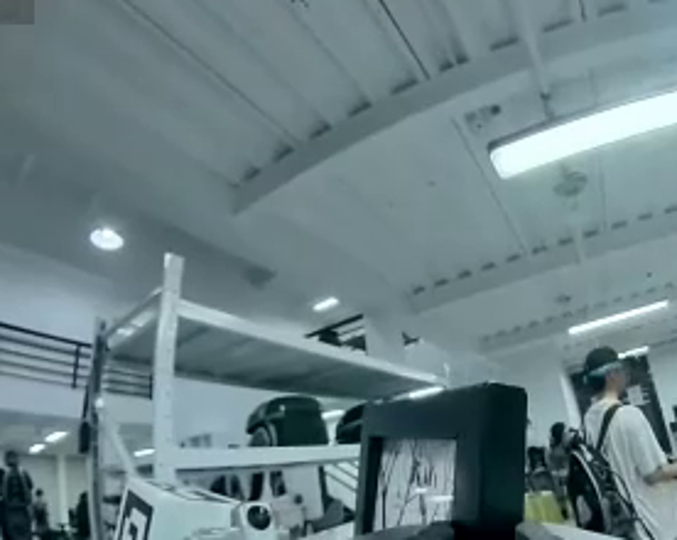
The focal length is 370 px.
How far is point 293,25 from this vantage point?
1.512m

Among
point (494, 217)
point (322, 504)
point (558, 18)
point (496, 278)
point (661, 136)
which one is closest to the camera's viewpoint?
point (558, 18)

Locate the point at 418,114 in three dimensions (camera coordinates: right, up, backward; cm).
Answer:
(31.4, 69.6, -161.6)

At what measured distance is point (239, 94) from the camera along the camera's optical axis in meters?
1.800

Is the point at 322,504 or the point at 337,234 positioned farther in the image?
the point at 322,504

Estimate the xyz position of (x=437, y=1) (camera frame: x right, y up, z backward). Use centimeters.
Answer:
(31.1, 110.1, -136.8)

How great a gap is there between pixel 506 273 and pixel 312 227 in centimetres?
170.1

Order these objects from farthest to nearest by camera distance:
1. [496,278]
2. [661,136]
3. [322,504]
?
1. [322,504]
2. [496,278]
3. [661,136]

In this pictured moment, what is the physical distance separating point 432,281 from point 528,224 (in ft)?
3.587

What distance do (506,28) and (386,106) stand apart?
2.106 ft

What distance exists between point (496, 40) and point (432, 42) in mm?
280

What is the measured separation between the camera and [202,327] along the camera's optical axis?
133.5cm

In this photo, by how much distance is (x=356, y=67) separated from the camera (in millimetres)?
1672

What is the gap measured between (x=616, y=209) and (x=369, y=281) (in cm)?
215.7

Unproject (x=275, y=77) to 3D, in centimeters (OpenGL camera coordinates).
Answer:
(-31.6, 86.3, -172.6)

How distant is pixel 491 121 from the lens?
6.108ft

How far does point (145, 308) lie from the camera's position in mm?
1254

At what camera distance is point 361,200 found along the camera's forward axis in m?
2.483

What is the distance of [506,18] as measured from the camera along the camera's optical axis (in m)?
1.376

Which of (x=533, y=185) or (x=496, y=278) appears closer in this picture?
(x=533, y=185)

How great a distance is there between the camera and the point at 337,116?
1.911 meters

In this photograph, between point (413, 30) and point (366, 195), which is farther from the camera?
point (366, 195)

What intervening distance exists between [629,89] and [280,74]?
5.681 feet
